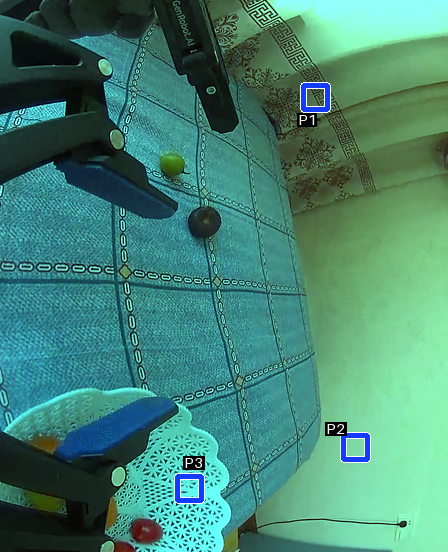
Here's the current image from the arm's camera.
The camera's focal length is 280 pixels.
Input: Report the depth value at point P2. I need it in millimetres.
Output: 915
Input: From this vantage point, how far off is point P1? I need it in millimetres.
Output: 615
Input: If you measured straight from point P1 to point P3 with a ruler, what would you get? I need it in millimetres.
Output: 851
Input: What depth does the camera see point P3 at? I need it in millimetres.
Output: 194
